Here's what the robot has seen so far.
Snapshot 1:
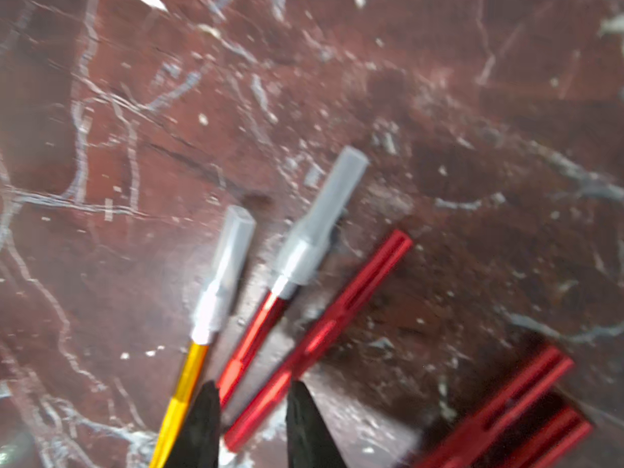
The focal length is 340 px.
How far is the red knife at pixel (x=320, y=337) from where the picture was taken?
Looks like 11.3 cm.

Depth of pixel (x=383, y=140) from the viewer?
Depth: 10.4 cm.

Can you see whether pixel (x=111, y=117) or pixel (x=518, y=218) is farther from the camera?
Pixel (x=111, y=117), it's more distant.

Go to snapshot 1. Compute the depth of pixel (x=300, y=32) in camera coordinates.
10.3 cm or so.

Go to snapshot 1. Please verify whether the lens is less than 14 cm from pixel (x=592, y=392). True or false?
True

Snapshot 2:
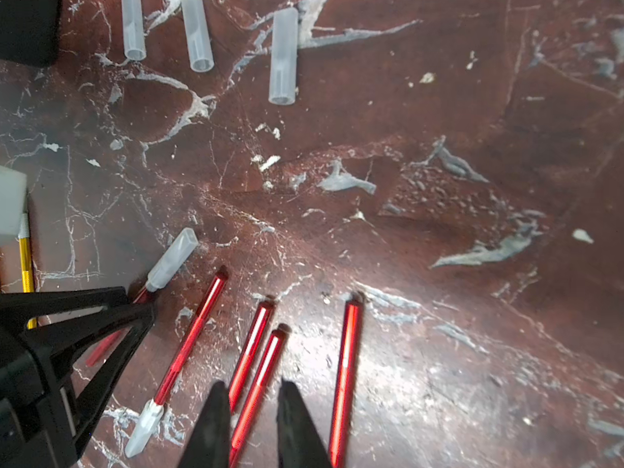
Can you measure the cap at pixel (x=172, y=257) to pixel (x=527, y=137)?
approx 17.9 cm

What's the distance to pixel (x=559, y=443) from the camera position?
Estimated at 15.1 cm.

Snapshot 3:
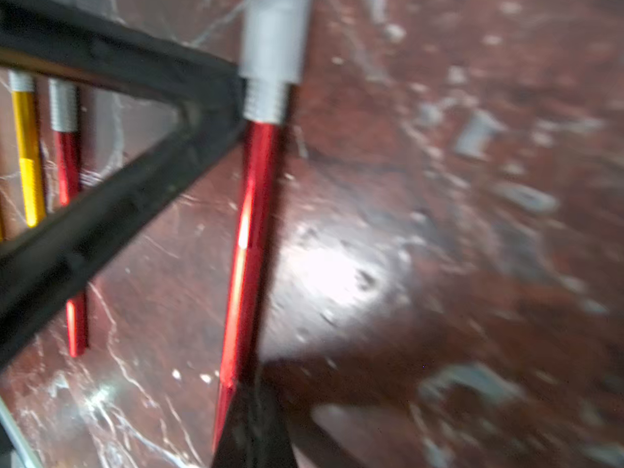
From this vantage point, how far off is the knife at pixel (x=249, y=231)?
Close to 8.5 cm.

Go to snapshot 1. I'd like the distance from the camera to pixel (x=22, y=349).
Its depth is about 16.4 cm.

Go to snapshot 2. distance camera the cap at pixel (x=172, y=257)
Roughly 19.9 cm from the viewpoint.

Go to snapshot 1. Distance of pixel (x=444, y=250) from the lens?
It's 10.5 cm away.

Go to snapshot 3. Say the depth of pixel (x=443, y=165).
Estimated at 6.7 cm.

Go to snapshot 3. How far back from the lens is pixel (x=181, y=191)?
6.8 cm, roughly.

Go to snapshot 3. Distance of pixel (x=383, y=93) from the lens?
That's 6.8 cm.

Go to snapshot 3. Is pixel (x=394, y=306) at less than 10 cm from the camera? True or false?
True

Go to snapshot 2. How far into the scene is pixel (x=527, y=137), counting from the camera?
Approximately 13.9 cm.

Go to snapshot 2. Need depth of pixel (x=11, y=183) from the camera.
It's 11.6 cm away.

